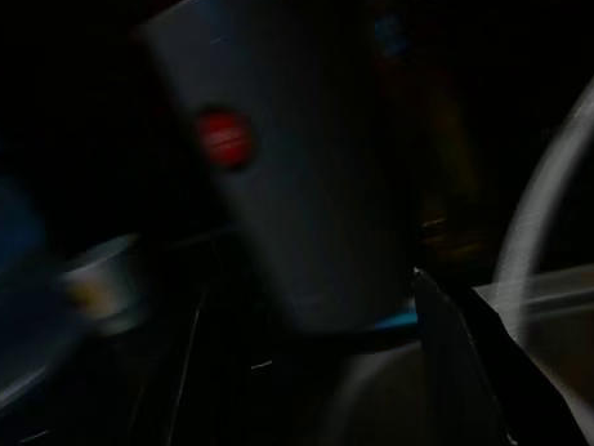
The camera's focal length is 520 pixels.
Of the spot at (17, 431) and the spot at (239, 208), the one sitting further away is the spot at (17, 431).
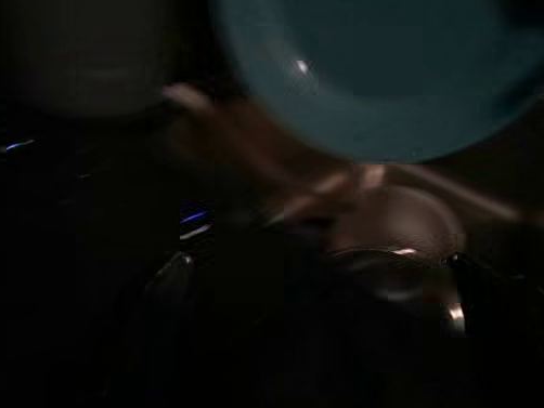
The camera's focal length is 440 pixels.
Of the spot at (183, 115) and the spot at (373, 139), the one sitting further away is the spot at (183, 115).
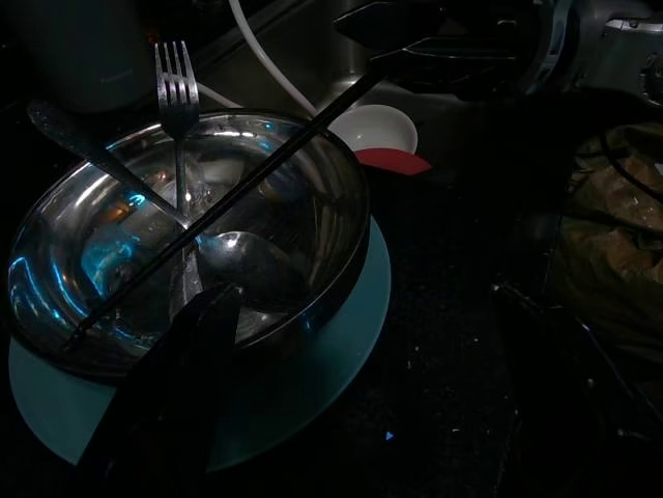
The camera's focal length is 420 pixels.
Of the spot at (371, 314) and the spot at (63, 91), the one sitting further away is the spot at (63, 91).
